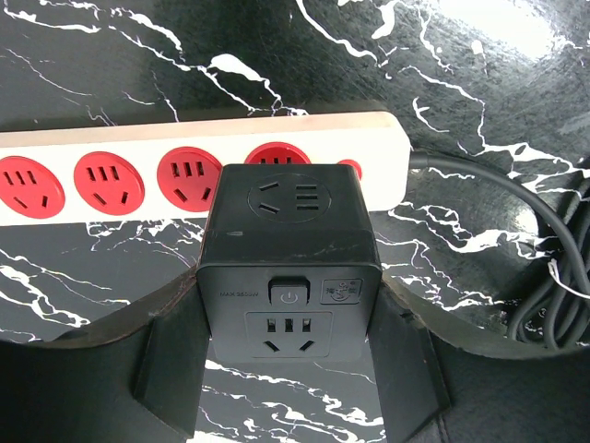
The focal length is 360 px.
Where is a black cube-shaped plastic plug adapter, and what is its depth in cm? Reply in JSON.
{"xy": [289, 269], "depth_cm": 11.2}
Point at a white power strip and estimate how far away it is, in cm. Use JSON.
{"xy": [371, 138], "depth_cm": 17.3}
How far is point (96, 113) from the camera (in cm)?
19.8
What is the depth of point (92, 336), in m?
0.07
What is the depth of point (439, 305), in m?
0.27
